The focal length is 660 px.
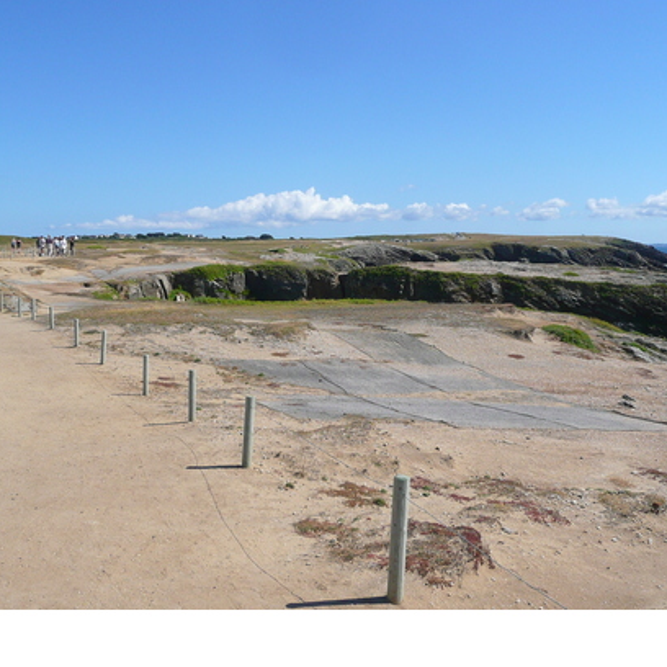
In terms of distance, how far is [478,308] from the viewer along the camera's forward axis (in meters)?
37.9

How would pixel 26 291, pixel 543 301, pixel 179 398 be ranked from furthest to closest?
pixel 543 301, pixel 26 291, pixel 179 398

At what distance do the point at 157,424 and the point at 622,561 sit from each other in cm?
876

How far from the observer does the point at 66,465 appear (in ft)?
35.7

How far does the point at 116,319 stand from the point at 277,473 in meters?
18.7

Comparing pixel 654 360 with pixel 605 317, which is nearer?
pixel 654 360

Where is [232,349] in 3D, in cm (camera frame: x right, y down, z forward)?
(-362, 55, 2398)

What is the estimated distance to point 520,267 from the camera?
188 ft

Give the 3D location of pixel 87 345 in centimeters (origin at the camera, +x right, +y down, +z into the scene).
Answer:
(-827, 40, 2234)

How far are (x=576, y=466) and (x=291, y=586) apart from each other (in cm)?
761

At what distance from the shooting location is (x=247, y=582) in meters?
7.31

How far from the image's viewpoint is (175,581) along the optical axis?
23.9 ft

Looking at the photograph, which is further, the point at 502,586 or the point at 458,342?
the point at 458,342

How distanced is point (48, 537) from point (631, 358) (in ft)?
92.0

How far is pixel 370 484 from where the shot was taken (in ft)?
35.6

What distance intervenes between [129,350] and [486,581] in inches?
664

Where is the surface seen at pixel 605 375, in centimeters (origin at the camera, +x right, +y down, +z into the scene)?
(1029, 155, 2548)

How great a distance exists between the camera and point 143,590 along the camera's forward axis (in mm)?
7043

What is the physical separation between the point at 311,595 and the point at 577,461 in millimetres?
7980

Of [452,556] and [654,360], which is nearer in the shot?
[452,556]

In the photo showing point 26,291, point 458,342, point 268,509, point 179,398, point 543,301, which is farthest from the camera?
point 543,301

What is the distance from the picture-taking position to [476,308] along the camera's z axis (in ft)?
125

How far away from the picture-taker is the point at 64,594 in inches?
272
